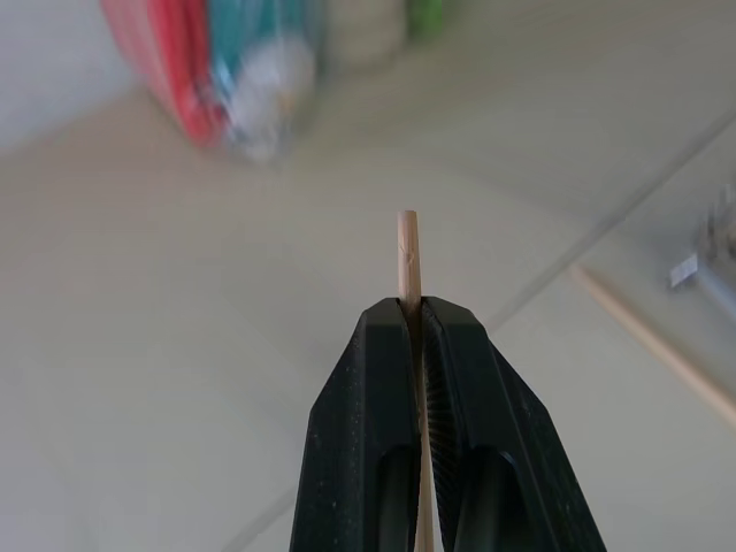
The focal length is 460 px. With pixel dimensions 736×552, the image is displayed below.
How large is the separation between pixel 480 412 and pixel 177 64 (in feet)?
0.961

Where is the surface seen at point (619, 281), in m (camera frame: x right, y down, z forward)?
(0.128, 0.002, 0.231)

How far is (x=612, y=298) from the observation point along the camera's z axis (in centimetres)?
22.3

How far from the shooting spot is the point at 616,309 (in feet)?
0.721

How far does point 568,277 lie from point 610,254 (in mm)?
27

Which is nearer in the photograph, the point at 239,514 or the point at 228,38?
the point at 239,514

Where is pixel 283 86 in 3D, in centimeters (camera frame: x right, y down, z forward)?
(-5.2, -11.9, 28.5)

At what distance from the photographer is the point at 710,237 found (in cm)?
22.7

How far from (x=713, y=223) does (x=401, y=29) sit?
10.20 inches

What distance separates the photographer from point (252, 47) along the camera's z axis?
0.276m

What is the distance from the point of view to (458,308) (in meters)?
0.085

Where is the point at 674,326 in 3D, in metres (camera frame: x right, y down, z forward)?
(0.145, 0.023, 0.213)

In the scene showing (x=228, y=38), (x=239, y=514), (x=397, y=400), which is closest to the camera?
(x=397, y=400)

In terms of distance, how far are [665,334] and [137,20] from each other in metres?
0.345

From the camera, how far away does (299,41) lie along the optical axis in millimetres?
290

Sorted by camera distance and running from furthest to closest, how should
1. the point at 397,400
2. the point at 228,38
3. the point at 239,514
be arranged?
the point at 228,38 → the point at 239,514 → the point at 397,400

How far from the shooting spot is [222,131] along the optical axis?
30.8 centimetres

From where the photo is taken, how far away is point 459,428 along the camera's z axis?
0.202 feet

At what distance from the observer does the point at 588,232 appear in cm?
25.1

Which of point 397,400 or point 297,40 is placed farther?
point 297,40

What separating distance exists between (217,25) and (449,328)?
0.268 m

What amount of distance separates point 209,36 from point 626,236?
0.266 m

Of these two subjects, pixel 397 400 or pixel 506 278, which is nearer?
pixel 397 400
